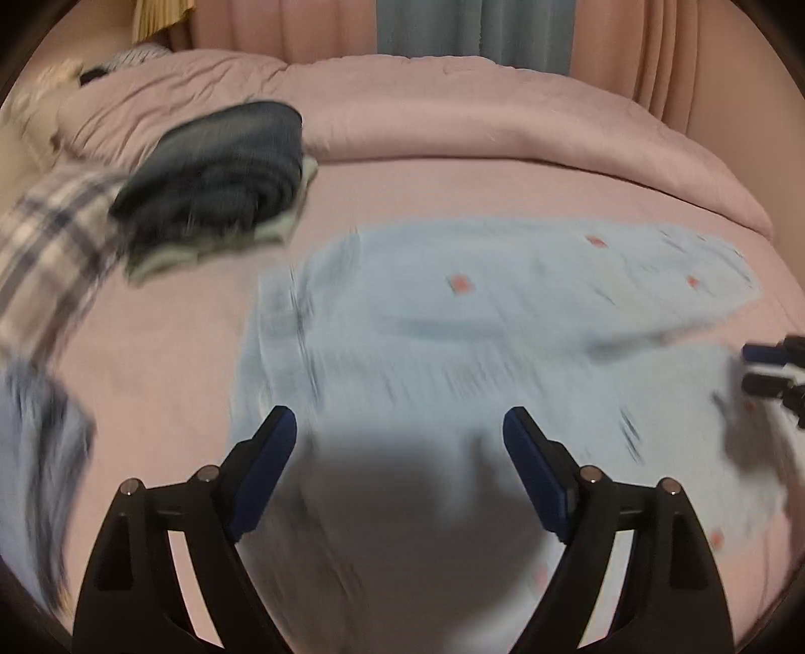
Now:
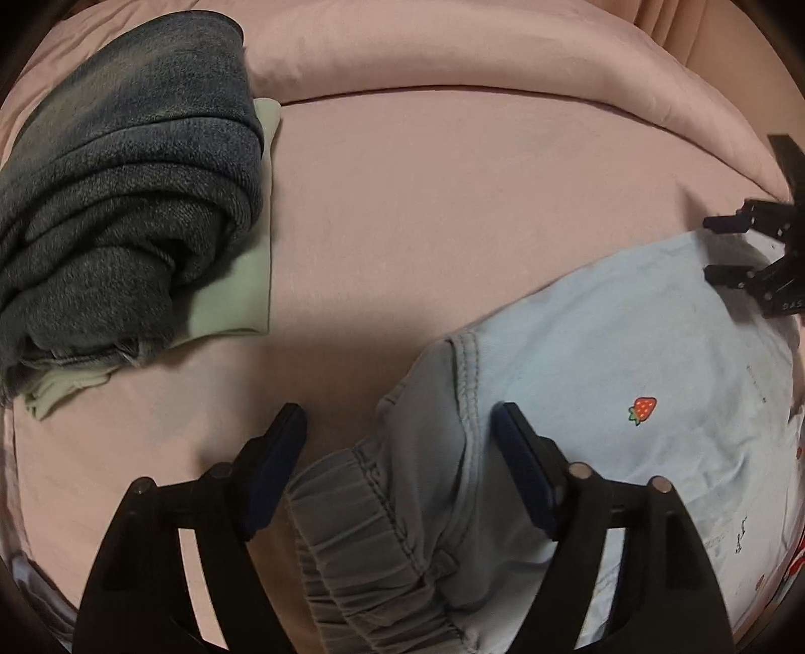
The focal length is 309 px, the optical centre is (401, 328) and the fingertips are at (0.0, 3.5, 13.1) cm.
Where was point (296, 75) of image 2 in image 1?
[327, 147]
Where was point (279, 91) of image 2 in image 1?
[318, 155]
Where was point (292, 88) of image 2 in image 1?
[325, 154]
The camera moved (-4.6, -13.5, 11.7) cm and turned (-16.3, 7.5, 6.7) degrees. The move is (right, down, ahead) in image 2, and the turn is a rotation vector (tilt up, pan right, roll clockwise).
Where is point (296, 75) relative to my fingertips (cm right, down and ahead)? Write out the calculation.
Match in image 1: (327, 147)
Lens distortion: too large to triangulate
Depth by eye ≈ 15.8 cm
Right of the camera ≈ -7.7 cm
Down from the camera ≈ -18.5 cm
From the fingertips = (right, down, depth) - fingertips = (-7.7, -18.5, 15.8) - (0.0, 3.5, 13.1) = (-7.7, -22.0, 2.7) cm
Between the fingers? no
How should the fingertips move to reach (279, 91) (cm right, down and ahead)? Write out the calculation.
Match in image 1: (318, 155)
Lens distortion: too large to triangulate
Depth by eye ≈ 16.7 cm
Right of the camera ≈ -9.2 cm
Down from the camera ≈ -17.8 cm
From the fingertips = (right, down, depth) - fingertips = (-9.2, -17.8, 16.7) - (0.0, 3.5, 13.1) = (-9.2, -21.3, 3.6) cm
Between the fingers? no
